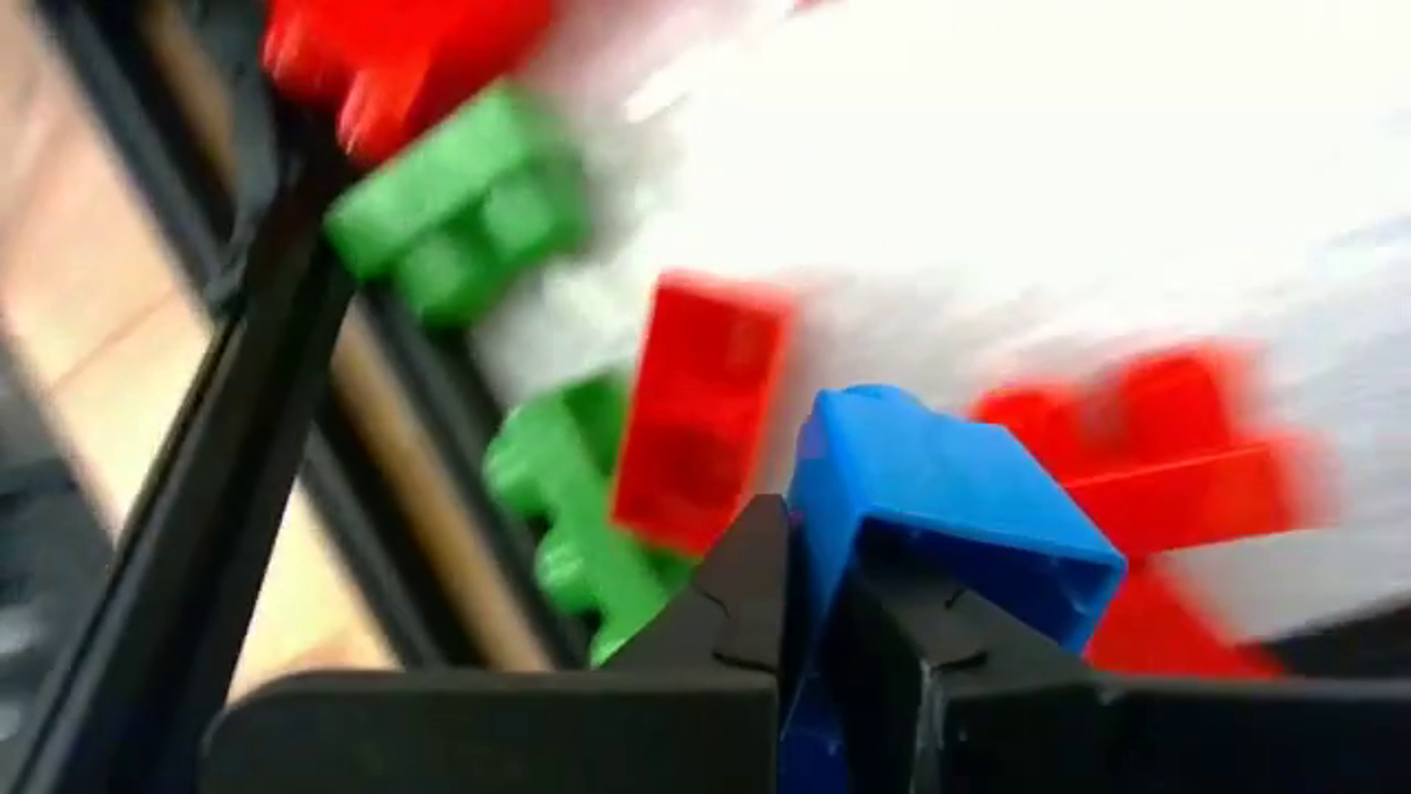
In a swap of the red block seen at column 713, row 356 and the two-stud green block seen at column 468, row 210, is the two-stud green block seen at column 468, row 210's trip across the image toward the left or right?
a: right
b: left
Answer:
a
If the picture loses rows of pixels from its top, does the red block seen at column 713, row 356 outlast the two-stud green block seen at column 468, row 210?
a: no
b: yes
Answer:
b
Which of the blue block seen at column 922, row 475 or the two-stud green block seen at column 468, row 210 sits with a smaller gap to the image's lower border?
a: the blue block
b: the two-stud green block
Answer:
a
In a horizontally flipped copy of this photo, which side of the blue block seen at column 922, row 475 would the two-stud green block seen at column 468, row 210 be on: right or left?
a: left
b: right
Answer:
b
In a depth map from this camera where larger values mean farther, would the two-stud green block seen at column 468, row 210 have a smaller value than the blue block seen at column 922, row 475?
a: yes
b: no
Answer:
b
